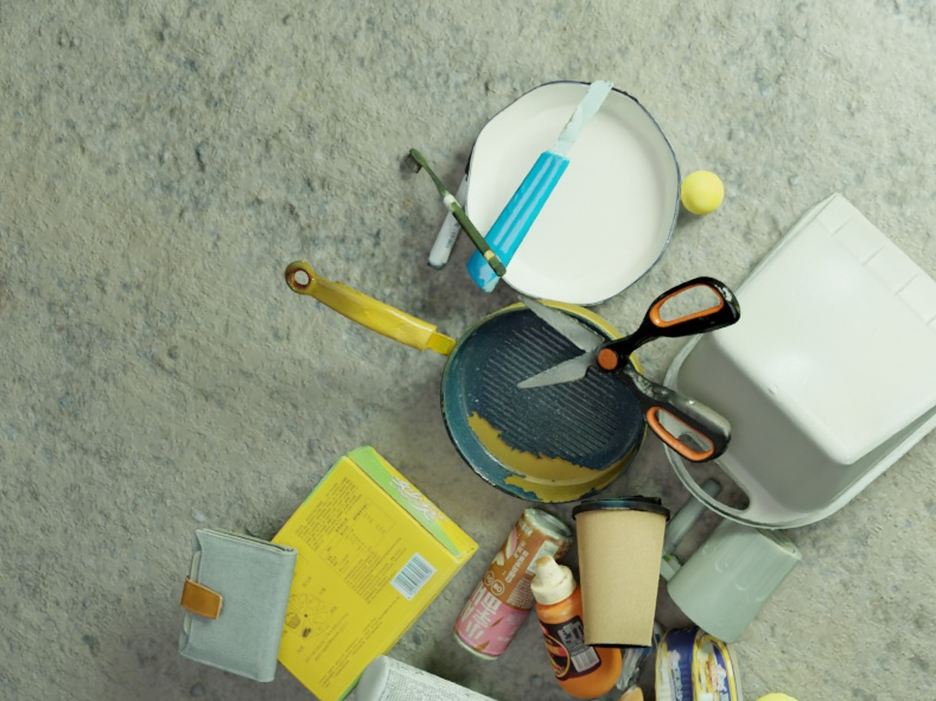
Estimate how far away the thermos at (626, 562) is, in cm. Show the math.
Opposite edges: (620, 498), (620, 647)
True size across the view: about 13.8 cm
Size in the image = 647 - 498 = 149 px
Focal length: about 1090 px
Depth = focal length * true size / size in the image = 1090 * 13.8 / 149 = 101.0 cm
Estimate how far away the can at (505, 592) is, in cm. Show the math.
Opposite edges: (554, 515), (470, 652)
True size across the view: about 15.6 cm
Size in the image = sqrt((554 - 470)^2 + (652 - 515)^2) = 161 px
Depth = focal length * true size / size in the image = 1090 * 15.6 / 161 = 105.6 cm
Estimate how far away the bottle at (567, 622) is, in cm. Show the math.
Opposite edges: (536, 563), (613, 688)
True size across the view: about 13.9 cm
Size in the image = sqrt((613 - 536)^2 + (688 - 563)^2) = 147 px
Depth = focal length * true size / size in the image = 1090 * 13.9 / 147 = 103.1 cm
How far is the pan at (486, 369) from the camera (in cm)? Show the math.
Opposite edges: (294, 262), (589, 497)
True size across the view: about 34.8 cm
Size in the image = sqrt((589 - 294)^2 + (497 - 262)^2) = 377 px
Depth = focal length * true size / size in the image = 1090 * 34.8 / 377 = 100.6 cm
